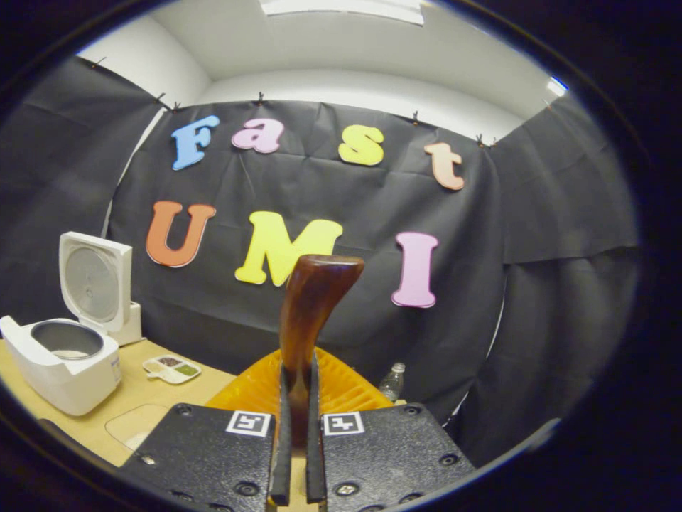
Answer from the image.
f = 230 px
I need the depth offset of the surface at (222, 249) relative to the surface at (387, 394), please.
Answer:
~31.2 cm
I need the depth offset of the surface at (466, 186) relative to the surface at (291, 383), please.
Answer:
~80.1 cm
I need the depth offset of the surface at (309, 144) relative to the surface at (211, 333), please.
Answer:
~17.6 cm
need distance the surface at (222, 249) to the surface at (309, 144)
Answer:
~61.6 cm
Need depth of the surface at (249, 336) from the camera.
Answer:
~70.9 cm
Calculate the distance from the surface at (291, 383) to the surface at (249, 336).
Answer:
~72.1 cm
